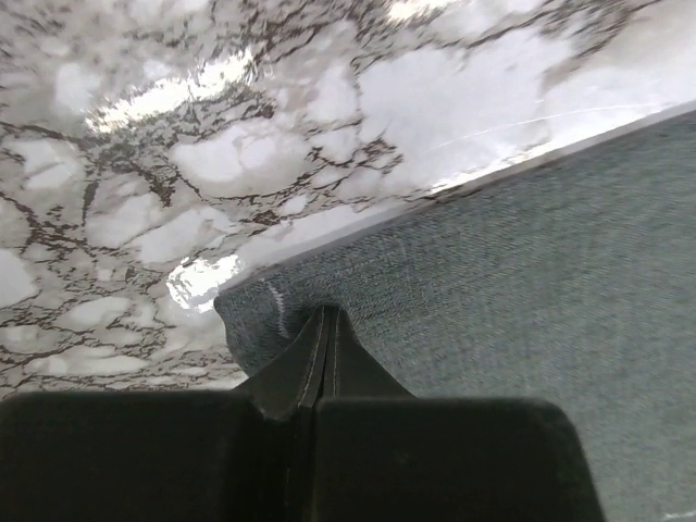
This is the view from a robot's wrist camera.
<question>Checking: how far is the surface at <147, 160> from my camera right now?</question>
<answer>5.0 in or so.</answer>
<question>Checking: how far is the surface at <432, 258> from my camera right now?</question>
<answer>5.9 in or so.</answer>
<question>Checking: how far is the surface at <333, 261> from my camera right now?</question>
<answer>5.7 in or so.</answer>
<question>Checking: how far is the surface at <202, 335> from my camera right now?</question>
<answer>6.1 in or so.</answer>
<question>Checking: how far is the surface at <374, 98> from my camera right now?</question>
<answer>5.0 in or so.</answer>
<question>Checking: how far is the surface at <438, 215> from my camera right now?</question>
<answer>5.6 in or so.</answer>
